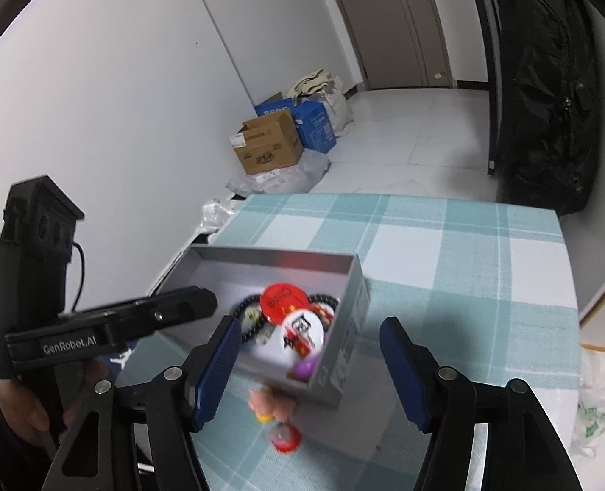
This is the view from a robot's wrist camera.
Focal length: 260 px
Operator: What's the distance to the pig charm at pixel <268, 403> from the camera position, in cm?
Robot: 16.0cm
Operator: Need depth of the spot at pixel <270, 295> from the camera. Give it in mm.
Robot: 220mm
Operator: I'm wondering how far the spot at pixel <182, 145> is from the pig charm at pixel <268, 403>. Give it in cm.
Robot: 108.4cm
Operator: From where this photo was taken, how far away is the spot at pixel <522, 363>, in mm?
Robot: 122mm
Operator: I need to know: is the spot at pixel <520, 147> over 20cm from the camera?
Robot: Yes
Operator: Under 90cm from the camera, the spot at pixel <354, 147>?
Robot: No
